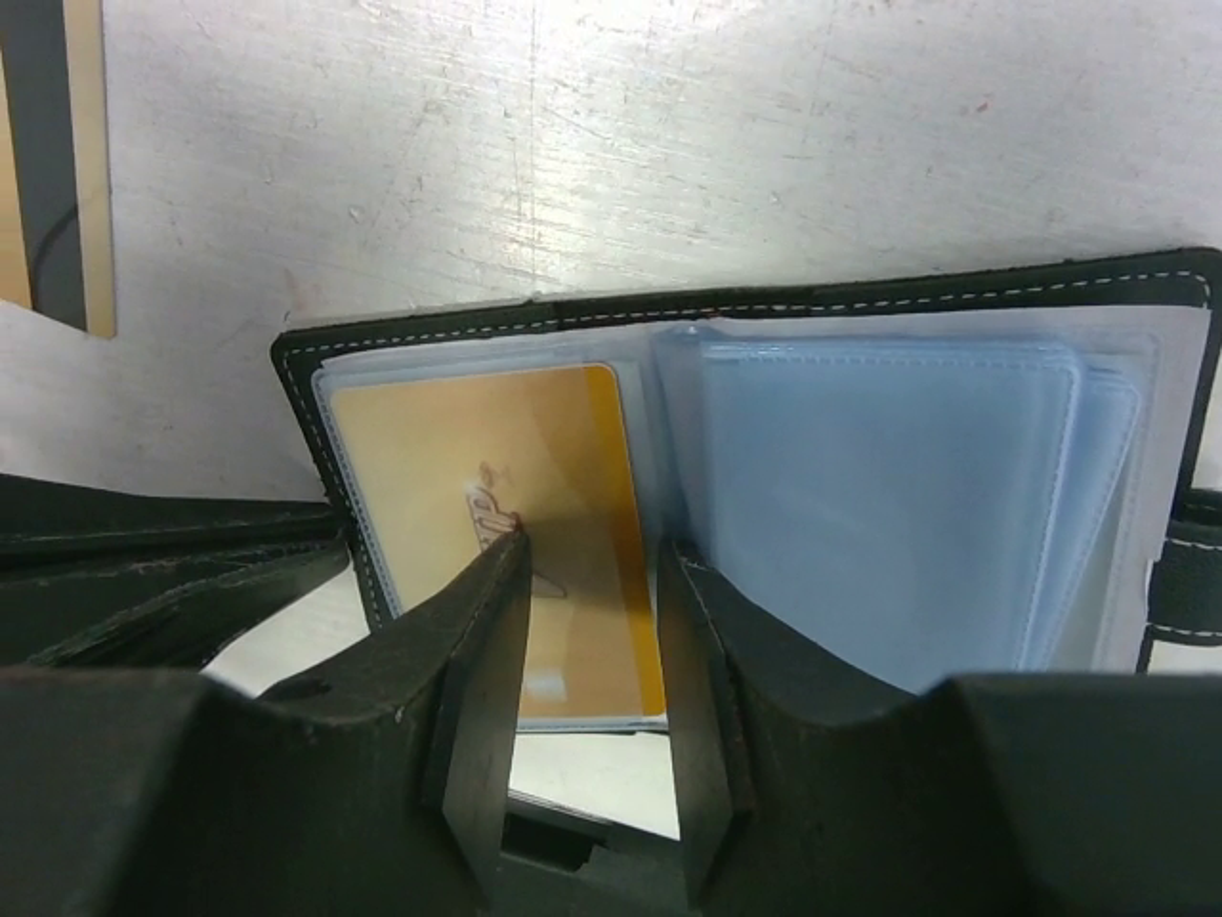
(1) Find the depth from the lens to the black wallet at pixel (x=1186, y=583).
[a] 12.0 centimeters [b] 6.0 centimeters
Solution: [a] 12.0 centimeters
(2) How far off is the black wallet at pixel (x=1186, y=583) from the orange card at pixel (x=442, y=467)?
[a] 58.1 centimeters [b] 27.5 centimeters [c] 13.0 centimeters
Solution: [c] 13.0 centimeters
